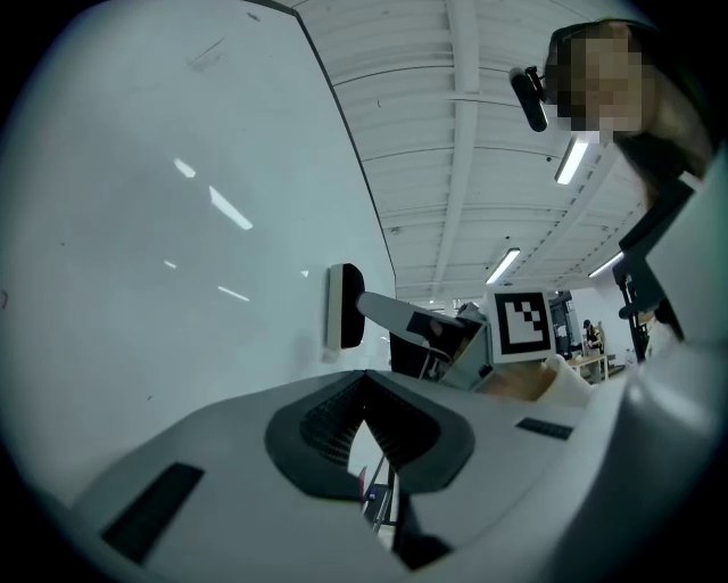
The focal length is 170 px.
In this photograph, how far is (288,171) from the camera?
15.3 cm

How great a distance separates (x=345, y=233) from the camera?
30.3cm

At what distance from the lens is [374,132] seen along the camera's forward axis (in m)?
1.156

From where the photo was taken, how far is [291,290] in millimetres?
158

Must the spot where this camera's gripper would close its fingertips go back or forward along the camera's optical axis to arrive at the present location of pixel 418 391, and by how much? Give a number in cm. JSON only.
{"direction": "back", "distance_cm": 3.4}

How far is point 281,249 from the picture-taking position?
0.481 ft

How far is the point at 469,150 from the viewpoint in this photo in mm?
1172

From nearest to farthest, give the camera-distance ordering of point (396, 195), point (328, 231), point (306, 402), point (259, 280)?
1. point (306, 402)
2. point (259, 280)
3. point (328, 231)
4. point (396, 195)

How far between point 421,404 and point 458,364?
0.081 m

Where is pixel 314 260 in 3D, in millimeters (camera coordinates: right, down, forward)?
(-61, -36, 201)

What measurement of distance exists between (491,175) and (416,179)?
812 millimetres

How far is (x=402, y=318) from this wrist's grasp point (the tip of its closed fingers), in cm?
6.2

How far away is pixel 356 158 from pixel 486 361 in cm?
53.2

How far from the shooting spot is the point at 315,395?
0.230ft

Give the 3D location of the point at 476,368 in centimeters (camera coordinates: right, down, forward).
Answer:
(9.2, 6.5, 12.0)

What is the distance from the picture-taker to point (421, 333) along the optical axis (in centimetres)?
14.9

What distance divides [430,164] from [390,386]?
1.950 metres

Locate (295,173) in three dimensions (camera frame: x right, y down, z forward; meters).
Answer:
(-0.078, -0.131, 0.164)

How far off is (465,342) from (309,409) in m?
0.140

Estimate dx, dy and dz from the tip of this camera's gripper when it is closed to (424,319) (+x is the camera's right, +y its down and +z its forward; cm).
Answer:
(4.7, -2.7, 4.0)

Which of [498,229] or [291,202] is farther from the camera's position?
[498,229]

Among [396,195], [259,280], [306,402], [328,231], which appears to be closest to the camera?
[306,402]

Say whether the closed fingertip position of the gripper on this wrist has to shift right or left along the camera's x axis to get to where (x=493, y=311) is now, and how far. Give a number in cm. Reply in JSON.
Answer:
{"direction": "right", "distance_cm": 10.0}

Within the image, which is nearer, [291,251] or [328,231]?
[291,251]

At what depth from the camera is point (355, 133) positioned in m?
1.158

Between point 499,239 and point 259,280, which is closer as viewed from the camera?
point 259,280

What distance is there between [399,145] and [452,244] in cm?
166.6
